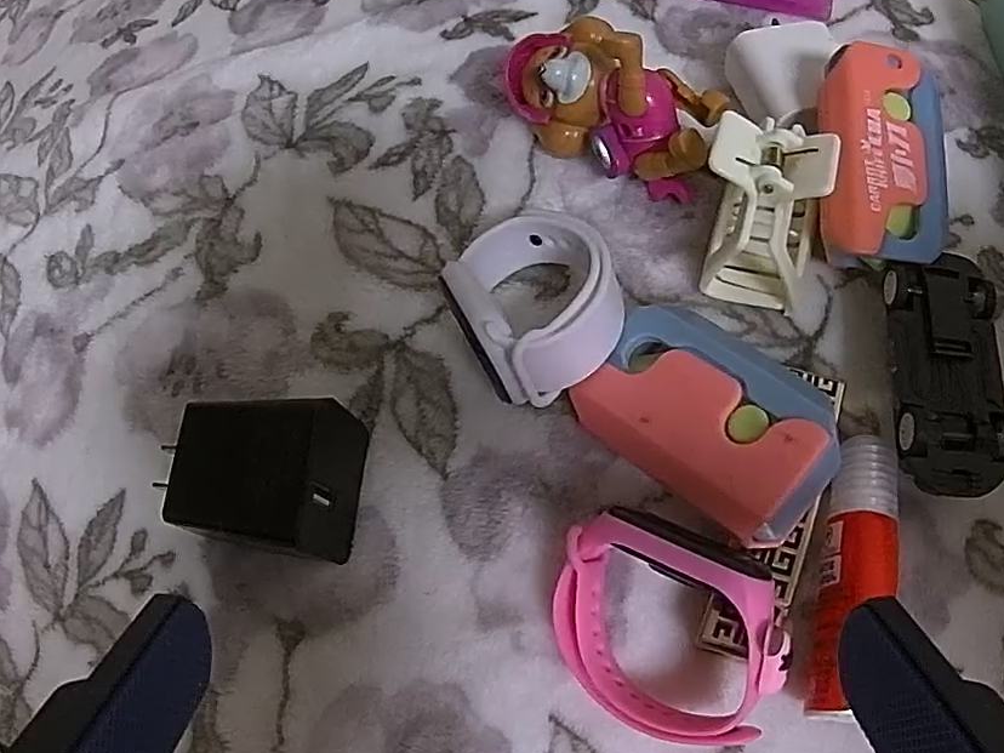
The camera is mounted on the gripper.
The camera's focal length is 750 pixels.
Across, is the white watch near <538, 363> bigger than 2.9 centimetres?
yes
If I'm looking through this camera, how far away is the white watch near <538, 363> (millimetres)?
189
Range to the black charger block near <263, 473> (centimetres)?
19.1
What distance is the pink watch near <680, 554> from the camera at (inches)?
6.5
